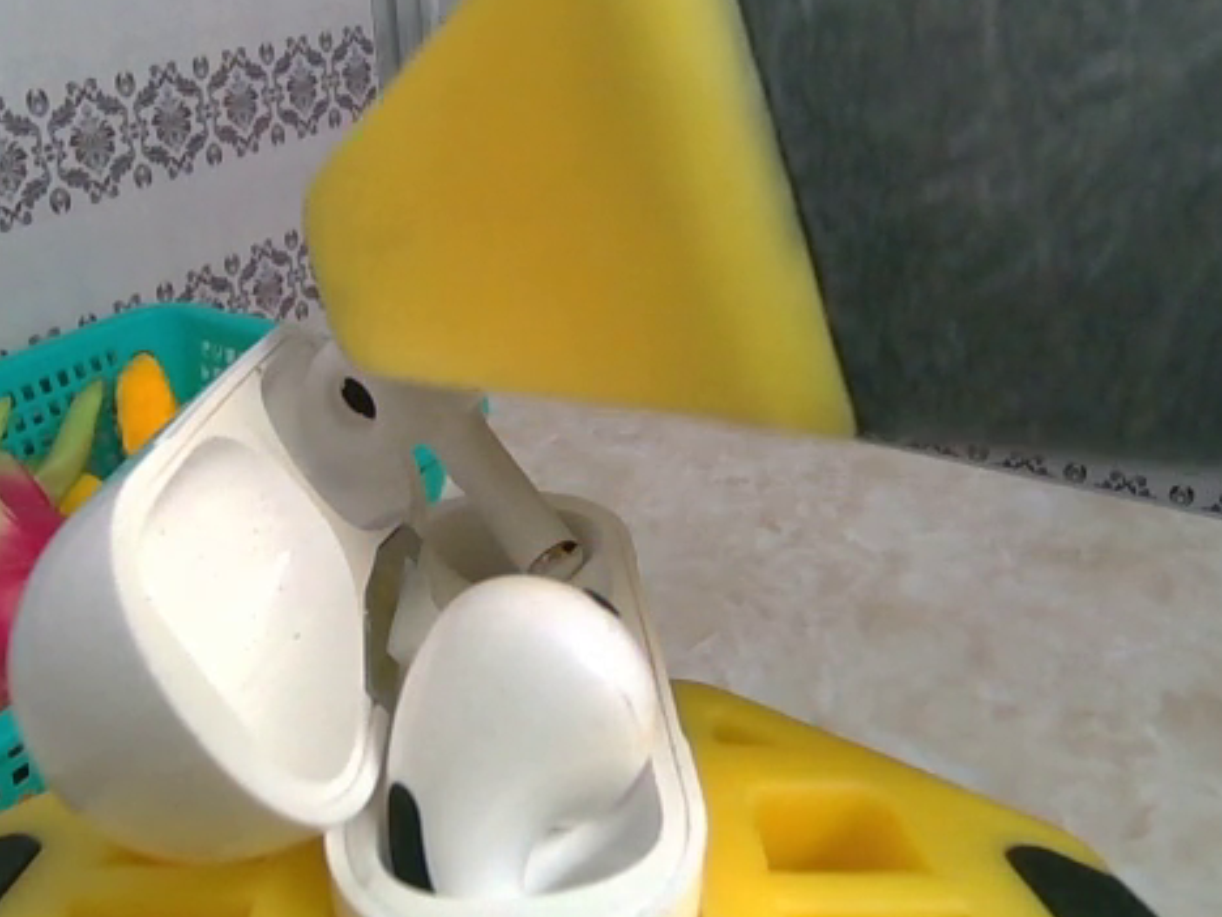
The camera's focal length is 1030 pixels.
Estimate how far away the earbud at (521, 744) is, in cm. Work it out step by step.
Actual span ≈ 1.7 cm
Edge pixels: (398, 709), (639, 778)
Apparent span = sqrt((639 - 398)^2 + (778 - 709)^2) = 251 px
Distance from the camera = focal length * actual span / apparent span = 1030 * 1.7 / 251 = 7.0 cm
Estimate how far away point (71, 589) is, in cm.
6.2
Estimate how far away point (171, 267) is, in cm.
65.9
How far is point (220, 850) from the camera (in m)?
0.064
